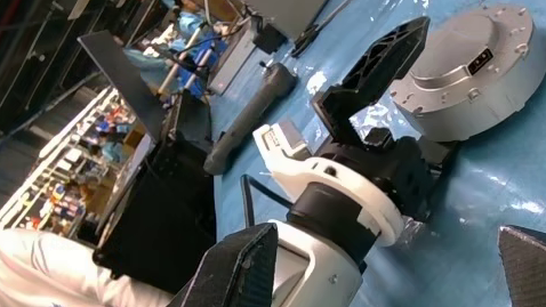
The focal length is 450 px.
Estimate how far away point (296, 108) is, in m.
0.60
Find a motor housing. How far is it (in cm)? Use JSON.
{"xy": [473, 63], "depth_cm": 25.0}
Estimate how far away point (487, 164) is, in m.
0.27
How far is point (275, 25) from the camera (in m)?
0.77
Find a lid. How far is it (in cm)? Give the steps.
Position in the image: (462, 41)
Endpoints: (423, 86), (483, 15)
Span in the image = √((483 − 423)² + (86 − 15)²) = 93 px
Real span ≈ 5.5 cm
Distance = focal length × real span / span in the image = 450 × 5.5 / 93 = 26.6 cm
